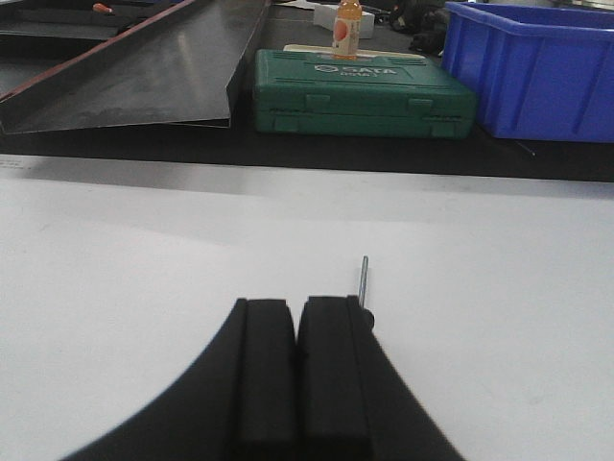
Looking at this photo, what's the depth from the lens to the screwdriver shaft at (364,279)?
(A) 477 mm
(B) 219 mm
A
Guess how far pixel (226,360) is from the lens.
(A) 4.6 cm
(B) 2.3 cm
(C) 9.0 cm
C
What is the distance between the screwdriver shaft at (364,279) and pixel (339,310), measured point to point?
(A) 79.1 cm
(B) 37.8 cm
B
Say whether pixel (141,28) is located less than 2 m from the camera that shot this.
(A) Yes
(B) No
A
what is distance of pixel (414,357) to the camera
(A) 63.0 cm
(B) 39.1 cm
B
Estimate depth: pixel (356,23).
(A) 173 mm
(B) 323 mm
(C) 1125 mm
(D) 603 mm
C
